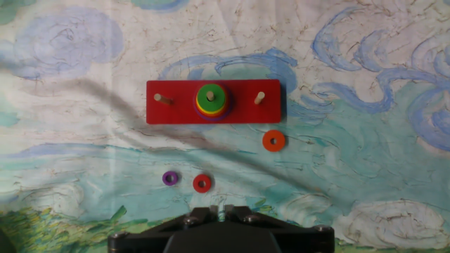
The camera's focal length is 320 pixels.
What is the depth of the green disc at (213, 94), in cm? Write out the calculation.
Physical size ≈ 3.4 cm
Edge pixels: (201, 107), (221, 87)
Apparent size = √((221 − 201)² + (107 − 87)²) = 28 px
Distance = focal length × physical size / apparent size = 320 × 3.4 / 28 = 38.9 cm
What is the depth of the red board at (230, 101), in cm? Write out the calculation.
Physical size ≈ 17.6 cm
Edge pixels: (147, 102), (279, 101)
Apparent size = √((279 − 147)² + (102 − 101)²) = 132 px
Distance = focal length × physical size / apparent size = 320 × 17.6 / 132 = 42.7 cm
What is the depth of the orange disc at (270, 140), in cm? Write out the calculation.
Physical size ≈ 3.0 cm
Edge pixels: (262, 140), (285, 140)
Apparent size = 285 − 262 = 23 px
Distance = focal length × physical size / apparent size = 320 × 3.0 / 23 = 41.7 cm
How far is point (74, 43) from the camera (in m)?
0.439
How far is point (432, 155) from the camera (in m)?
0.420
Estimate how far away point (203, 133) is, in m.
0.427
